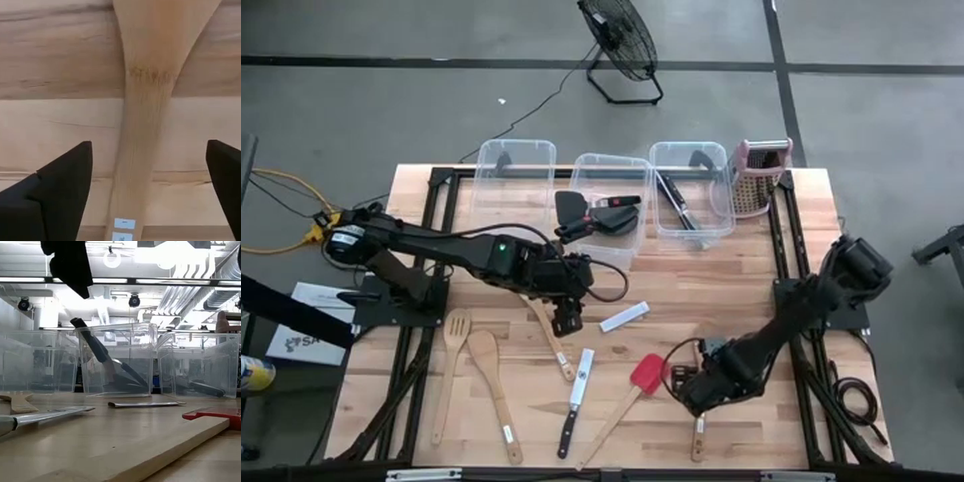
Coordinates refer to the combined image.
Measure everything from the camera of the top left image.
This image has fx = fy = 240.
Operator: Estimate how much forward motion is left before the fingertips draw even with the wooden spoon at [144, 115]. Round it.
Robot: 2 centimeters in the pointing direction.
